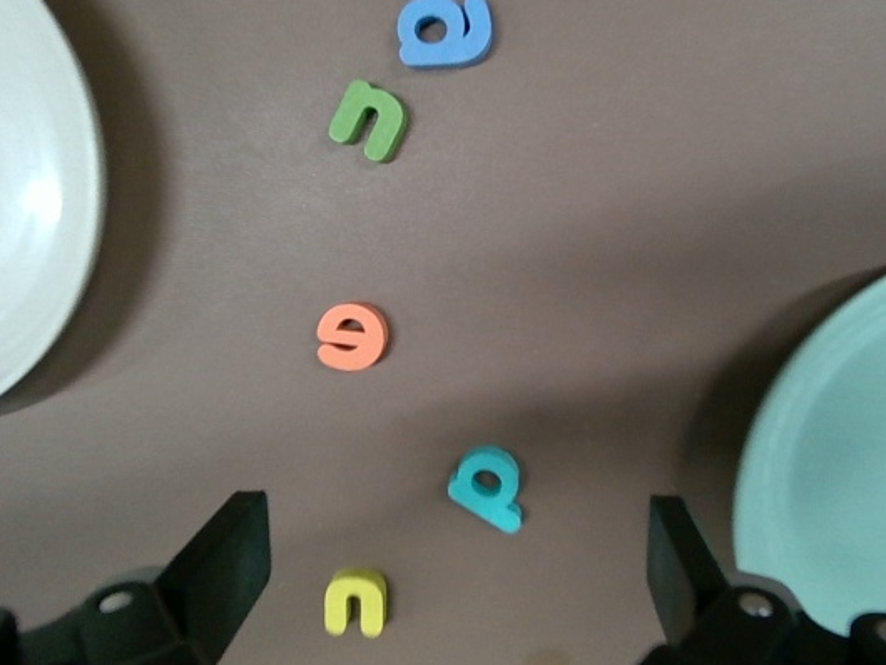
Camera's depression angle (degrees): 77°
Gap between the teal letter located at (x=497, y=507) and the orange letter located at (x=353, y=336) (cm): 5.0 centimeters
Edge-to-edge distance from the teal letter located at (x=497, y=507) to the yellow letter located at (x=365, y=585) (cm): 4.5 centimeters
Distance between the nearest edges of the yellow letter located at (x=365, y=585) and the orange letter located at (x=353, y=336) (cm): 8.3 centimeters
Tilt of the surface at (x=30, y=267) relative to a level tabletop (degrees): 14°
